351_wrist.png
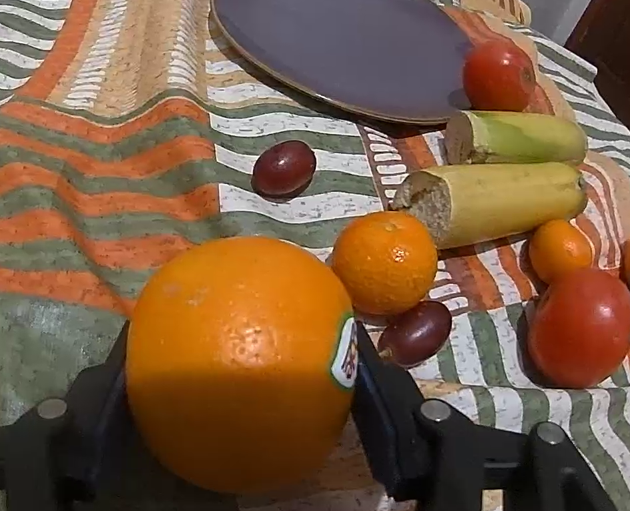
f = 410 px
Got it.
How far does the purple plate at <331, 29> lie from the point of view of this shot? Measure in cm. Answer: 24.0
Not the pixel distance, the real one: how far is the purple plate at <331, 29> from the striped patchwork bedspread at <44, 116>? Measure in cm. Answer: 18.4
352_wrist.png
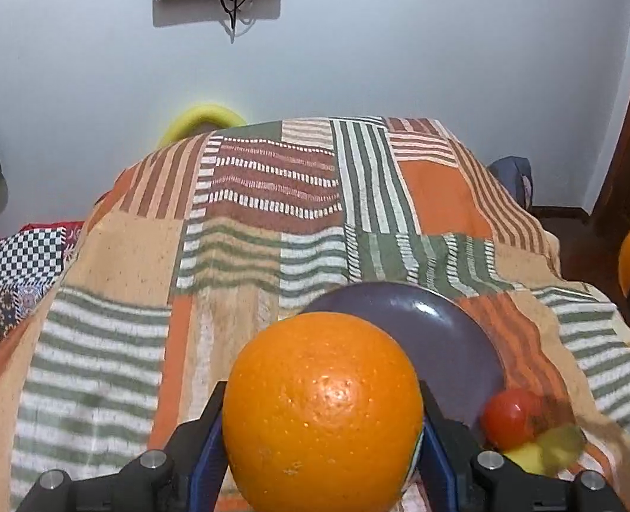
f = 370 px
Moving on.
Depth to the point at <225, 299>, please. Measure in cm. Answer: 32.7
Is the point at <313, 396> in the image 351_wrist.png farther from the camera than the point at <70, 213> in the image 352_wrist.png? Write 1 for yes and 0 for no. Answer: 0
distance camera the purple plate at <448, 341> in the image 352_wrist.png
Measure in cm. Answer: 30.6
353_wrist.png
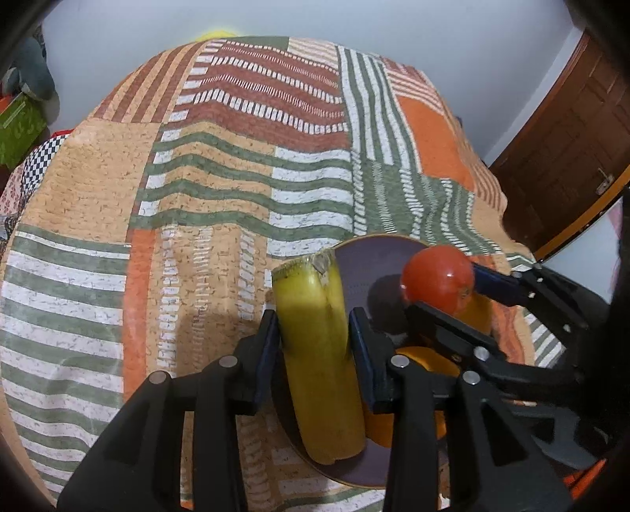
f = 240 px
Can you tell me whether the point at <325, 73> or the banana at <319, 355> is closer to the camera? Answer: banana at <319, 355>
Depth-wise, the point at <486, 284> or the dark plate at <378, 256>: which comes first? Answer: point at <486, 284>
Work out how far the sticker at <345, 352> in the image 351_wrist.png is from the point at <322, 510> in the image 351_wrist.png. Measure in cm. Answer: 5.3
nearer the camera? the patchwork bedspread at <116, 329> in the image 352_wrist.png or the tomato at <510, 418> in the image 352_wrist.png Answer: tomato
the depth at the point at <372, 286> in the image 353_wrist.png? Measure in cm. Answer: 16.5
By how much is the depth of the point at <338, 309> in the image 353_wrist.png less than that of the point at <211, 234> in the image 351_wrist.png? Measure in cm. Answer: 4.3
